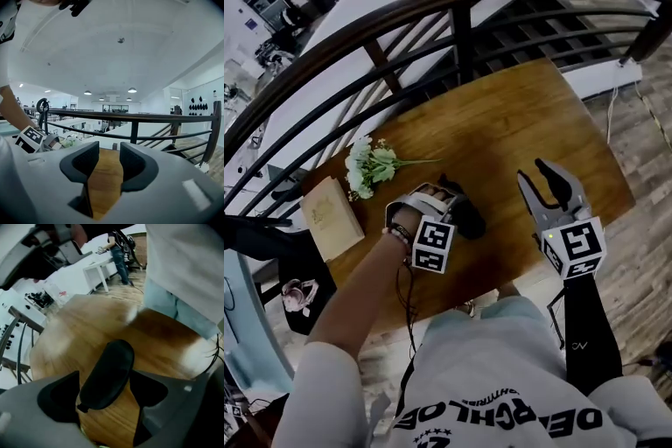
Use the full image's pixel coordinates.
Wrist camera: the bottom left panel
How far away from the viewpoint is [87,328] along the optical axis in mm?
240

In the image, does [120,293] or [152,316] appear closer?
[152,316]

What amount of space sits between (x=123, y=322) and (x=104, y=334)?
7.2 centimetres

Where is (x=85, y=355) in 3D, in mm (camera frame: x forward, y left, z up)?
(194, 81, -60)

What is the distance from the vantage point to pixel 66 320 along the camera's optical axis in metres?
0.312

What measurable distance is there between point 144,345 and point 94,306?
25.9 centimetres

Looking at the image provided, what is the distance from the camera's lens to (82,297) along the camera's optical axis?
376 mm

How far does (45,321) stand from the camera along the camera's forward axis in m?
2.289

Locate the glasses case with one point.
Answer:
[109,370]

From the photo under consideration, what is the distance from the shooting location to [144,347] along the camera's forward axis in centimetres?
16.6

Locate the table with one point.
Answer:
(93,325)

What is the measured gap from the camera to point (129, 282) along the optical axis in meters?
1.592

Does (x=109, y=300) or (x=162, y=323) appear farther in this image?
(x=109, y=300)

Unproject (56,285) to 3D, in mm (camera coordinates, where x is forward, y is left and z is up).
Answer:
(1496, 1726, 1673)

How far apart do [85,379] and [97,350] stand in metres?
0.089

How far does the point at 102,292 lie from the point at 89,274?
650 mm

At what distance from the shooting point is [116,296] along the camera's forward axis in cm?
148.2

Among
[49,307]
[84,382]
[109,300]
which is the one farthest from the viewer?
[49,307]

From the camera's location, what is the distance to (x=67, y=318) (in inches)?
12.42
